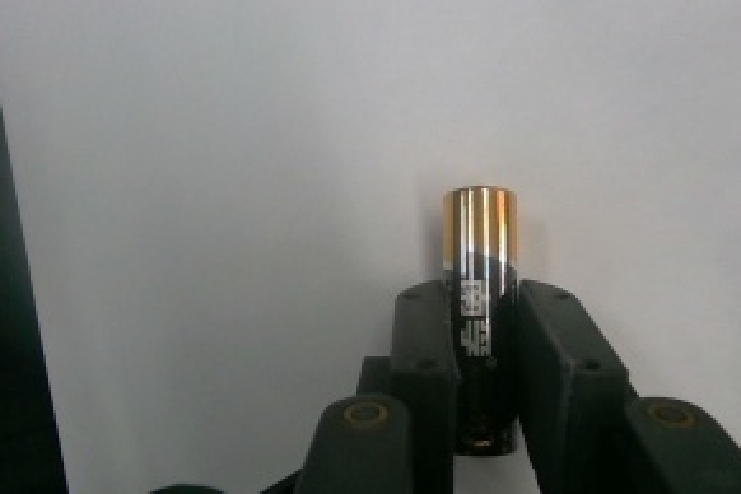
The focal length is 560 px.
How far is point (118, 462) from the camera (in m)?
0.115
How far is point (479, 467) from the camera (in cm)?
11.4
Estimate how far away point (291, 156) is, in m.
0.121
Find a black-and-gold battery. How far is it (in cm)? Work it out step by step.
Pixel: (479, 207)
Opposite edges: (479, 187), (479, 454)
Size in pixels = 454 - 187 = 267 px
True size ≈ 4.4 cm
Distance = focal length × true size / size in pixels = 560 × 4.4 / 267 = 9.2 cm
